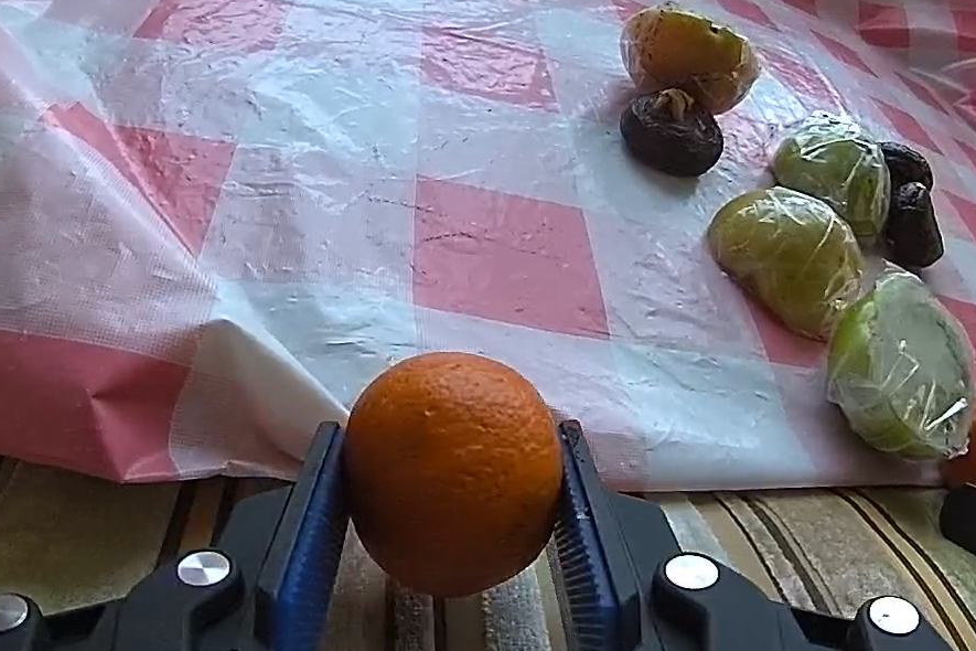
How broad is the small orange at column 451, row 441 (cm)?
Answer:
Around 3.3 cm.
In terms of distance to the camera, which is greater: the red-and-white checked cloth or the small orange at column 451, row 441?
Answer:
The red-and-white checked cloth.
